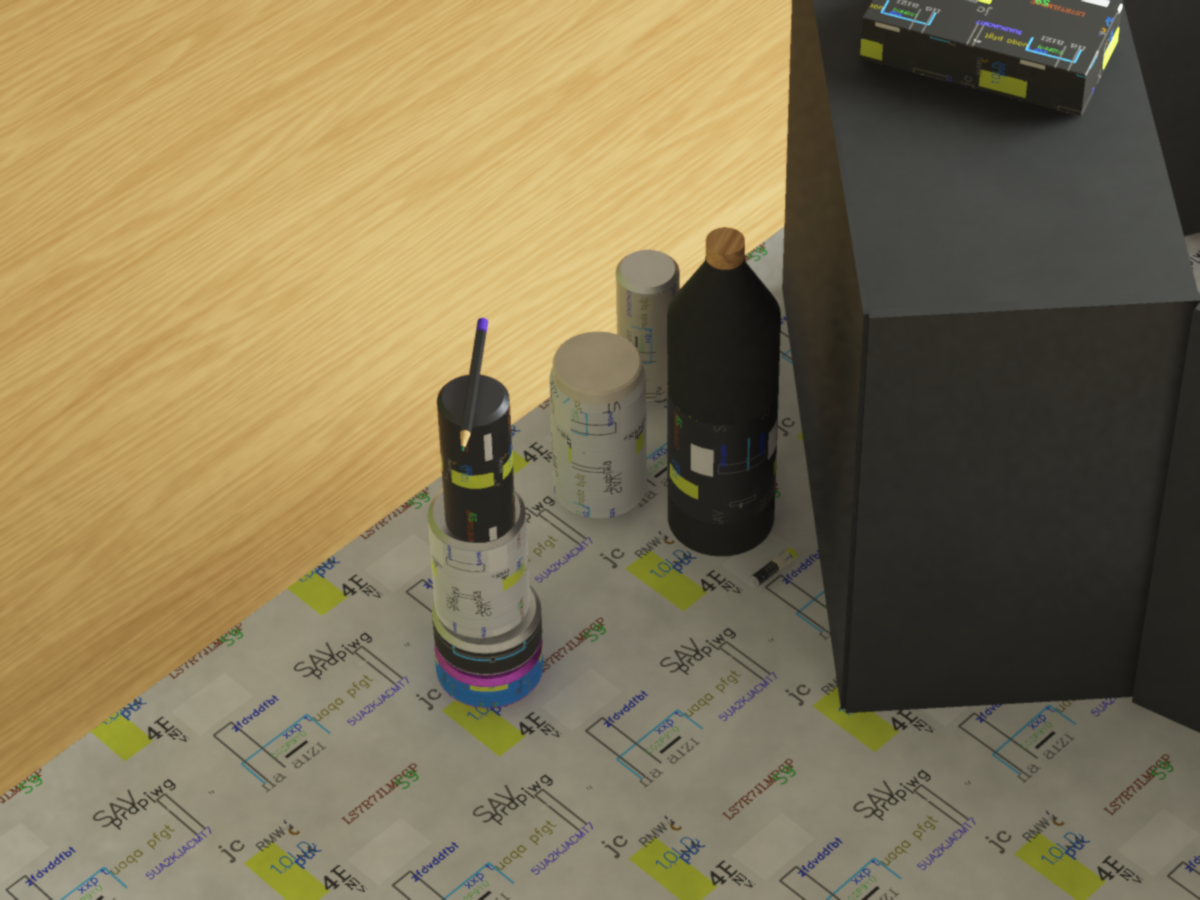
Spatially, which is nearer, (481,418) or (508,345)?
(481,418)

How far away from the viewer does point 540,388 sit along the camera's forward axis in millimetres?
4087

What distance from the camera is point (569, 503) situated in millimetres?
2796

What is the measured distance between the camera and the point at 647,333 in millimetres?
2830

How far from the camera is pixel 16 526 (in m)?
3.947

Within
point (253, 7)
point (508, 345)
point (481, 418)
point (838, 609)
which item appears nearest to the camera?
point (481, 418)

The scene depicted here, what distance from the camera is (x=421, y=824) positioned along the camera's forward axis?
2.593m

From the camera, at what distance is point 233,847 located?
2.580 meters

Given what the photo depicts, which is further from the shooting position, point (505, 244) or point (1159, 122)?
point (505, 244)

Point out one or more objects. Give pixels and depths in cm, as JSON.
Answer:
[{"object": "can", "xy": [479, 463], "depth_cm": 247.8}]

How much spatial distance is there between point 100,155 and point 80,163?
0.028m

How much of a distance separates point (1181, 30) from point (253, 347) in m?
1.606

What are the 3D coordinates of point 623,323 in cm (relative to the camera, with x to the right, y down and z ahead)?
(2.0, -10.5, 283.5)

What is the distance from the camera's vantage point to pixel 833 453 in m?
2.610

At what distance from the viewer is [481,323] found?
98.55 inches

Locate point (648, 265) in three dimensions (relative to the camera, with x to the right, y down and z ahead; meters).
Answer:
(0.040, -0.152, 2.815)

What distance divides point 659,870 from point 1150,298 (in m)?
0.576

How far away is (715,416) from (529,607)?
0.680 feet
